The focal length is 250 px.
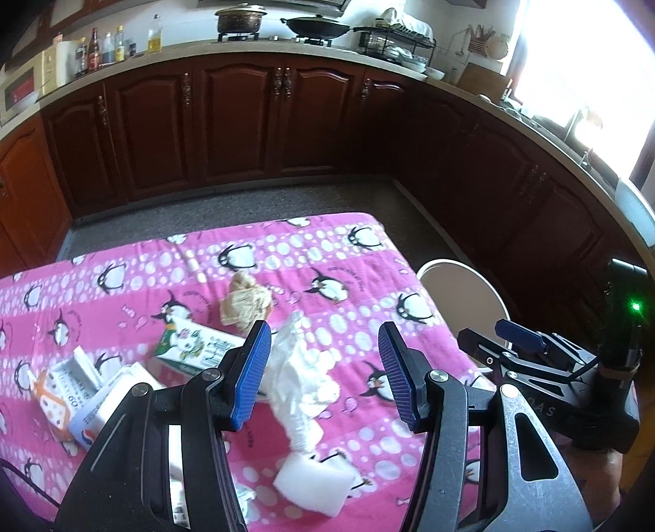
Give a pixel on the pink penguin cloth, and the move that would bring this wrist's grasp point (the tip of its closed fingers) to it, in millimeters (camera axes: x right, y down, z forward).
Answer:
(328, 254), offset (6, -54, 227)

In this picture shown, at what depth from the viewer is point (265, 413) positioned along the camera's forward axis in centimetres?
20.9

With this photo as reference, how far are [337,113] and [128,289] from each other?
4.033 feet

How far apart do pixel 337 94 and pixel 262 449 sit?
1333mm

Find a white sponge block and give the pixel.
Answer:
[313,489]

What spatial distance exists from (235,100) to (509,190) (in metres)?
1.267

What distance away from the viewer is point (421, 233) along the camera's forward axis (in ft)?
4.388

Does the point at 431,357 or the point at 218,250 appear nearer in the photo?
the point at 431,357

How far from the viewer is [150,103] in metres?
0.699

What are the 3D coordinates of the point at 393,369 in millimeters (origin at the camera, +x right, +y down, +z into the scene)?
(28, 40, 92)

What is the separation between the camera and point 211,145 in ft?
3.282

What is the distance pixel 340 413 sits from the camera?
22.1 cm

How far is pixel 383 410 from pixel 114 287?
0.365 metres

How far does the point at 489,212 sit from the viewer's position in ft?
3.254

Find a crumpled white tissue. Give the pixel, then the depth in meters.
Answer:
(301, 379), 0.179 meters

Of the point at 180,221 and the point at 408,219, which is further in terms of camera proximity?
the point at 408,219

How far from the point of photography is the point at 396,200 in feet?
4.995

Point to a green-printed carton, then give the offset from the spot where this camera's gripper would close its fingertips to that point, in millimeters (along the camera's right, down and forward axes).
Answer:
(193,348), offset (-120, 39, 71)

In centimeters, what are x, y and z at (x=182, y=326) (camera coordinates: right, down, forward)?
(-13.8, 5.7, 21.4)

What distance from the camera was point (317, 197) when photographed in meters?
1.387

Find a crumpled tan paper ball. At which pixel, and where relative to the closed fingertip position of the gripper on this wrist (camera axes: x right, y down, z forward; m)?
(246, 305), offset (-0.077, 0.003, 0.111)

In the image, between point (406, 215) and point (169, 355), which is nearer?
point (169, 355)
